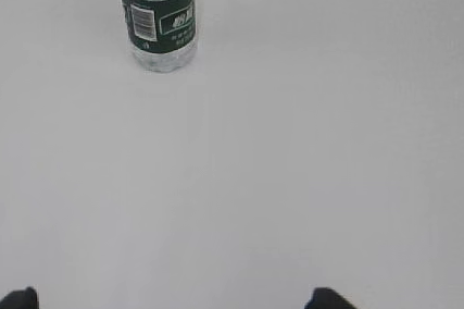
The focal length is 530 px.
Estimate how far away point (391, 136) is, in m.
0.434
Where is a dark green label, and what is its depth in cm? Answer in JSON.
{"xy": [161, 24], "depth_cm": 43.2}
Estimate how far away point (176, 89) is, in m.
0.470
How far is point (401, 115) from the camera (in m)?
0.446
